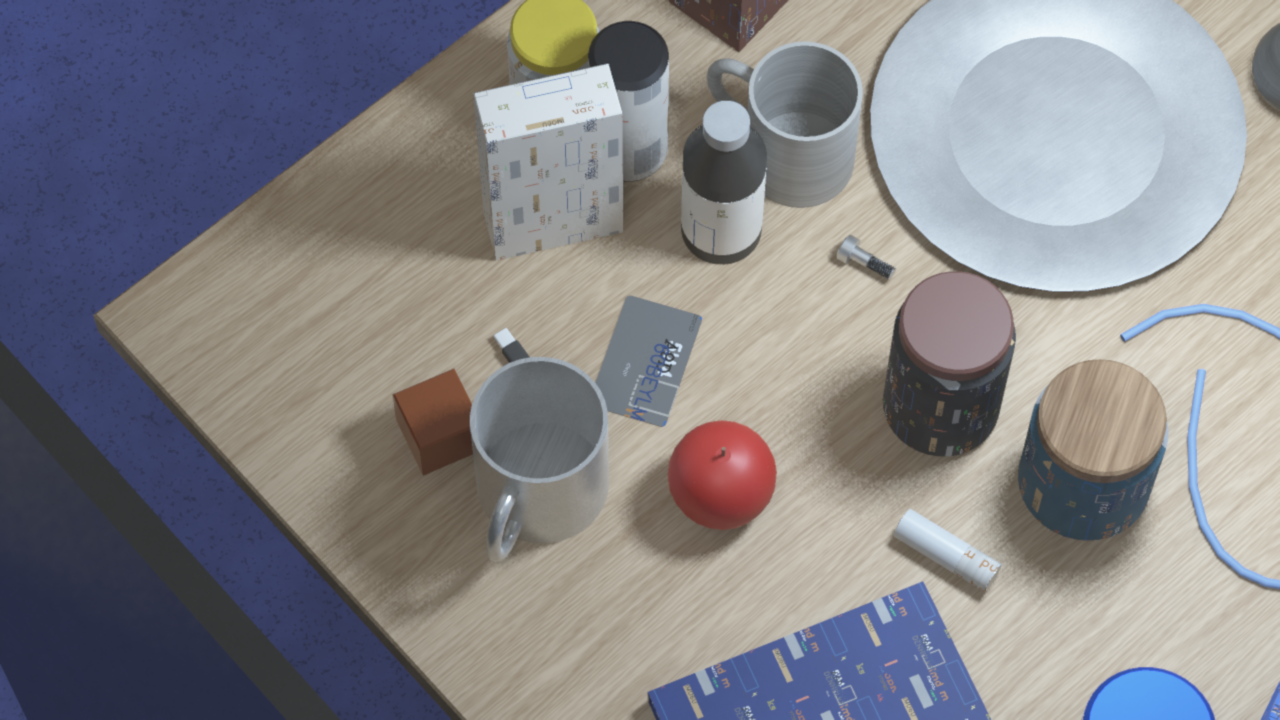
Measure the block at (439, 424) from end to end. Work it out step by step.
Actual size ≈ 5.7 cm
Edge pixels: (421, 382), (455, 461)
Size in pixels = √((455 − 421)² + (461 − 382)²) = 86 px
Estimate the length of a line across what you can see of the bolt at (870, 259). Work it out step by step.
Actual size ≈ 4.0 cm
Edge pixels: (841, 245), (894, 271)
Size in pixels = √((894 − 841)² + (271 − 245)²) = 59 px
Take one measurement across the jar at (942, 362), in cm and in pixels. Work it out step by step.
Actual size ≈ 7.6 cm
Edge pixels: (890, 354), (1008, 373)
Size in pixels = √((1008 − 890)² + (373 − 354)²) = 120 px
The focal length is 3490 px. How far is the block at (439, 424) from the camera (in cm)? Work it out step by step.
Distance from the camera = focal length × actual size ÷ size in pixels = 3490 × 5.7 ÷ 86 = 231.3 cm
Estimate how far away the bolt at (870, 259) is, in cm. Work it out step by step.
Distance from the camera = focal length × actual size ÷ size in pixels = 3490 × 4.0 ÷ 59 = 236.6 cm
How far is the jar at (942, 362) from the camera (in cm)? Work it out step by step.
Distance from the camera = focal length × actual size ÷ size in pixels = 3490 × 7.6 ÷ 120 = 221.0 cm
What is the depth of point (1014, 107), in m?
2.41
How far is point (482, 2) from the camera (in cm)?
321.8
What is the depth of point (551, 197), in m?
2.30
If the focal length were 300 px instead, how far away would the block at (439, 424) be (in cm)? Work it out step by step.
Distance from the camera = focal length × actual size ÷ size in pixels = 300 × 5.7 ÷ 86 = 19.9 cm
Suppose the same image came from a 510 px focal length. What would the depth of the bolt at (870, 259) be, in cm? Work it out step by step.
Distance from the camera = focal length × actual size ÷ size in pixels = 510 × 4.0 ÷ 59 = 34.6 cm
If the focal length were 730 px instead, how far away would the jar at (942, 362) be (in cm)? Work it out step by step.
Distance from the camera = focal length × actual size ÷ size in pixels = 730 × 7.6 ÷ 120 = 46.2 cm
